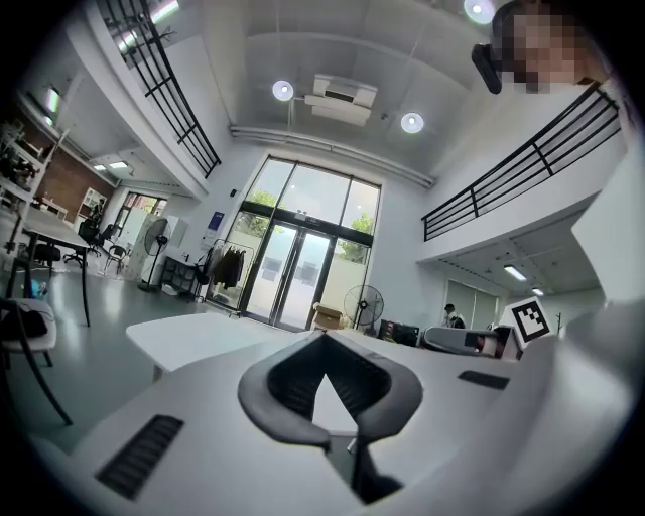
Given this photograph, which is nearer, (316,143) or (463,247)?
(463,247)

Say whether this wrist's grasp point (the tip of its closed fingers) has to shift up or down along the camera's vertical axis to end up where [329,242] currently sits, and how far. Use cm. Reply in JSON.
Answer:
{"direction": "up", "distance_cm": 41.9}

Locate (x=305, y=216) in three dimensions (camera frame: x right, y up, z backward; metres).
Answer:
(-0.419, 1.002, -3.574)

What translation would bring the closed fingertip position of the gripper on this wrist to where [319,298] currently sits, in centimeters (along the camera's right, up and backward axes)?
(-8.2, -84.3, -315.2)

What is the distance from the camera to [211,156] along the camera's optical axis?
3.057m

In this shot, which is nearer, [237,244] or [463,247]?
[463,247]

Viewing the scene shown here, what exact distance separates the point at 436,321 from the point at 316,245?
3559mm

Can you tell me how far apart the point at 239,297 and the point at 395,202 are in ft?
14.818

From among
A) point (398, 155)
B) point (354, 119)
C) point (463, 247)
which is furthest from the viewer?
point (398, 155)

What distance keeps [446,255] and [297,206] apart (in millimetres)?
3613

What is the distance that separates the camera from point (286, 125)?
3.665m

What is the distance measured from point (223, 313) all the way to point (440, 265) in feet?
17.380

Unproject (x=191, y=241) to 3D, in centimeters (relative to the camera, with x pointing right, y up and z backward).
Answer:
(-308.1, 38.7, -292.7)

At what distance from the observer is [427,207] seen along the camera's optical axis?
3.654m

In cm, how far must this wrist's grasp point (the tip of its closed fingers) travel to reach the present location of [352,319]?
336.5

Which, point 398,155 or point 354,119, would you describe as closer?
point 354,119

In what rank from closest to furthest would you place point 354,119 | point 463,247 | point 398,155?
point 463,247
point 354,119
point 398,155

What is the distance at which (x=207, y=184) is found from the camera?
304.4 centimetres

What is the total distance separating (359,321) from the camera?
9.236ft

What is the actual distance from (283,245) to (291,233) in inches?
13.68

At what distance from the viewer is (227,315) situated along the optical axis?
105.28 inches

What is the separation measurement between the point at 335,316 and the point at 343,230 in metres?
1.991

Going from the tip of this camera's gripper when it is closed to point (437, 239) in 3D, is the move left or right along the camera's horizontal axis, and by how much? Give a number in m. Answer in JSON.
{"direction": "right", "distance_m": 2.552}

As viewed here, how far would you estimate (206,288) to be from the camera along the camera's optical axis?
2.949 meters

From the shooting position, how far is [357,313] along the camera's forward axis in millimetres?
3154

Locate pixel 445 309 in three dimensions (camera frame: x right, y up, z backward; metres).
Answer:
(3.138, -1.337, -3.185)

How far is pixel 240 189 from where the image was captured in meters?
3.306
